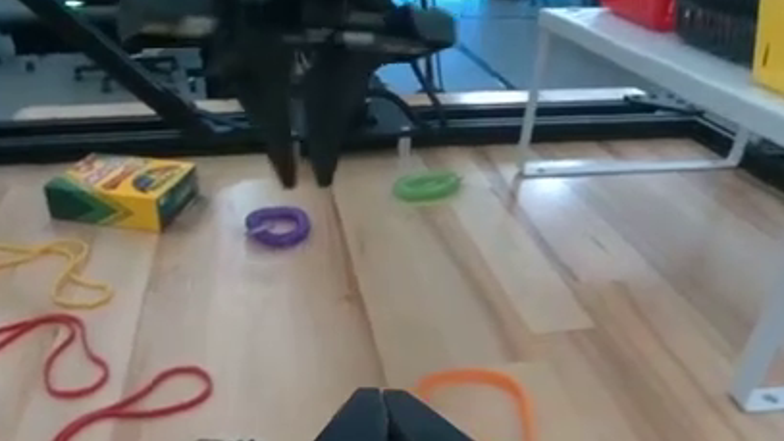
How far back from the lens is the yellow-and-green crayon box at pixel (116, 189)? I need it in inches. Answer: 19 inches
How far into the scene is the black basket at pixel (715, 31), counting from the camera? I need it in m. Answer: 0.36 meters
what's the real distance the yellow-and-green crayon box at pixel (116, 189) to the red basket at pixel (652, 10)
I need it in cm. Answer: 40 centimeters
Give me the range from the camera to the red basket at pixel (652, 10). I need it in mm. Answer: 416 millimeters
